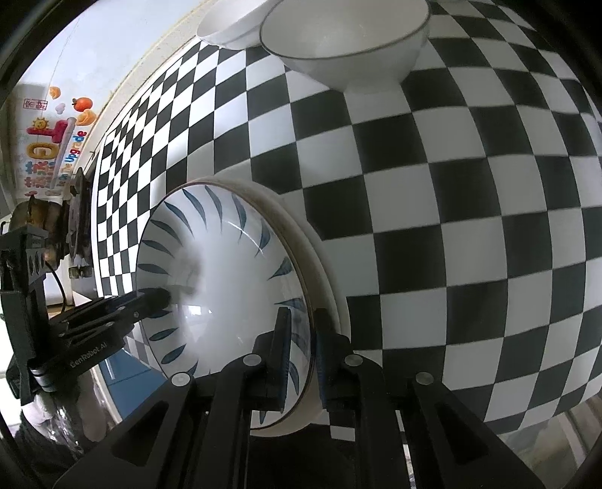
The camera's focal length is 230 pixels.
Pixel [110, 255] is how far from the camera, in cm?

Around 34 centimeters

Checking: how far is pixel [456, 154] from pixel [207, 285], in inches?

Around 8 inches

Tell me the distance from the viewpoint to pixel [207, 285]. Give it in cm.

Around 17 centimeters

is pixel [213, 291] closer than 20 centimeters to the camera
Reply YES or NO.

YES

